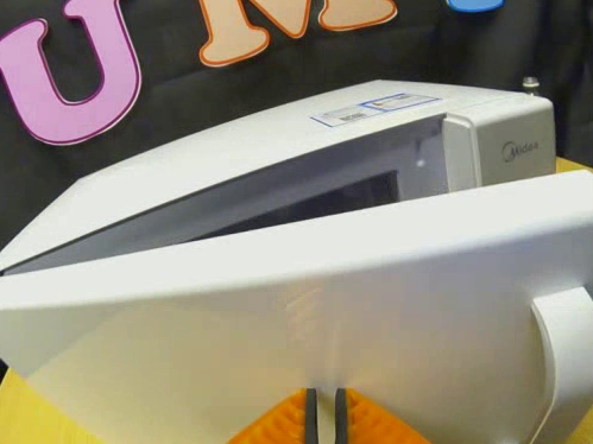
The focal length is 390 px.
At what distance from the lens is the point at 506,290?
105 millimetres

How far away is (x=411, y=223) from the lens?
10.8cm

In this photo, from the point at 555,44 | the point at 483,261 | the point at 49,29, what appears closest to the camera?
the point at 483,261

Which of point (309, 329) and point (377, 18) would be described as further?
point (377, 18)

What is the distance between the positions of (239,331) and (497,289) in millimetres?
86

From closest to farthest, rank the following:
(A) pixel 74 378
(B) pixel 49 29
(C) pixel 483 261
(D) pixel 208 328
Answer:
(C) pixel 483 261, (D) pixel 208 328, (A) pixel 74 378, (B) pixel 49 29

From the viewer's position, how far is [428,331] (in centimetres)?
11.6

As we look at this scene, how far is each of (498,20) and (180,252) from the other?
0.75m

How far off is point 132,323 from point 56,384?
103 mm

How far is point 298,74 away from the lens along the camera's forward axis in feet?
1.89

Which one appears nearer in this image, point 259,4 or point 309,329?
point 309,329

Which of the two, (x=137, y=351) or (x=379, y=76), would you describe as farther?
(x=379, y=76)

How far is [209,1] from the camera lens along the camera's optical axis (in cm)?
49.7

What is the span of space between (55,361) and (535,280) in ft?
0.69

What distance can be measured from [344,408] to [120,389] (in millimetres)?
110

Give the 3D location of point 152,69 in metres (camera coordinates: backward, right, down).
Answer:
(-0.536, -0.234, -0.278)

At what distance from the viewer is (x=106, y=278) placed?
0.13 m

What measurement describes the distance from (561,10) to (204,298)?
2.975 ft

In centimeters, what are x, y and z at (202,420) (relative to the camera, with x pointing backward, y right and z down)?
(-16.4, -5.0, 11.3)

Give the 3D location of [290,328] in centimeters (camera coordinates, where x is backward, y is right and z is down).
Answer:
(-11.9, -0.2, 3.9)

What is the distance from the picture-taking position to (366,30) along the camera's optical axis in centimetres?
55.6

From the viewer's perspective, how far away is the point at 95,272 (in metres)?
0.13

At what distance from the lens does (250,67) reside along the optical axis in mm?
558
